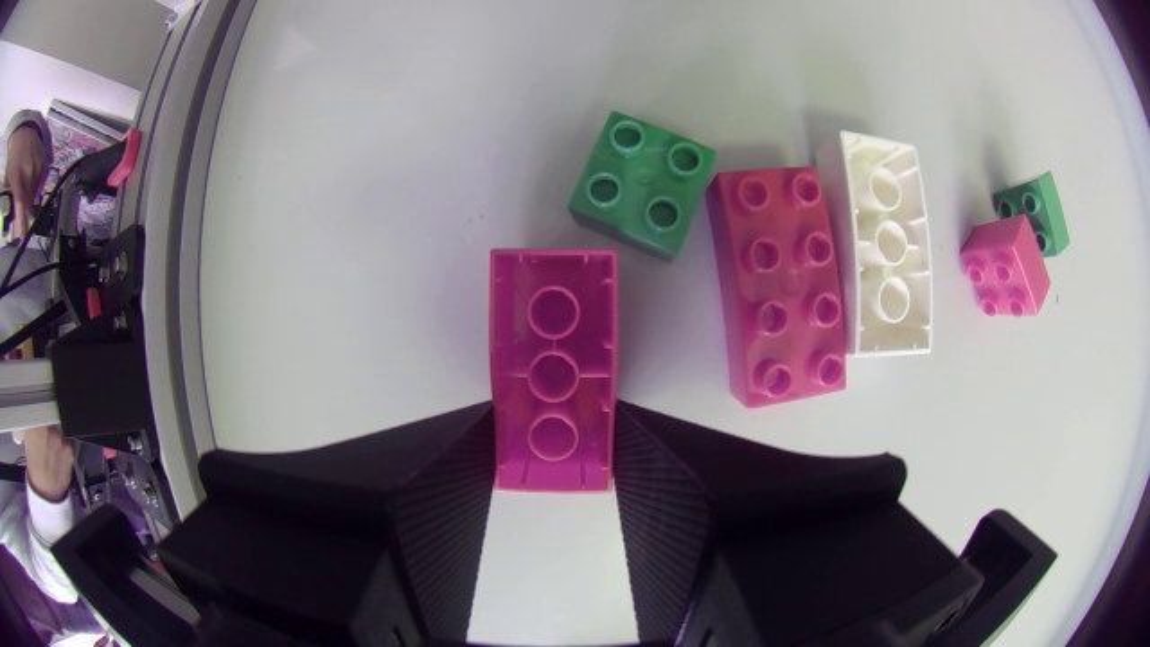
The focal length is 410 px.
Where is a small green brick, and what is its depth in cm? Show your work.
Pixel: (642, 184)
Edges: (588, 160), (697, 208)
Size in the image = √((697 - 588)² + (208 - 160)²) = 119 px
True size ≈ 3.1 cm
Depth = focal length × true size / size in the image = 410 × 3.1 / 119 = 10.7 cm
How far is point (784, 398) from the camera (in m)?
0.094
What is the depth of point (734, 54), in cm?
11.5
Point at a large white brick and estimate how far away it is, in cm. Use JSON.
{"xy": [884, 243], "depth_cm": 8.8}
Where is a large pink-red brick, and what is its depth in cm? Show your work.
Pixel: (552, 360)
Edges: (489, 370), (617, 370)
Size in the image = 617 - 489 = 128 px
True size ≈ 3.3 cm
Depth = focal length × true size / size in the image = 410 × 3.3 / 128 = 10.6 cm
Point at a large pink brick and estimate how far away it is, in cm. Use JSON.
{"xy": [778, 284], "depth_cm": 9.4}
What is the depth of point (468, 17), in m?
0.131
